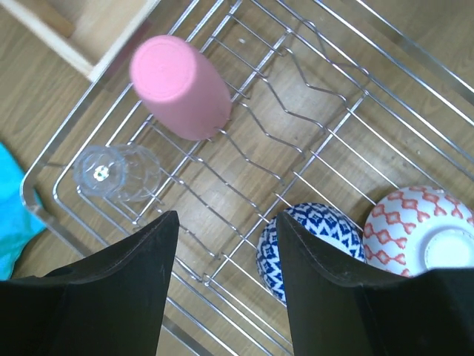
left shift needed to align gripper with the blue-patterned bowl at column 320, row 219?
No
lateral offset of the pink cup from the gripper fingers in centimetres?
3.8 centimetres to the left
Which way, and how far, should the hand shift sideways to be centered on the red-patterned bowl at column 418, row 230 in centimetres?
17.3 centimetres to the right
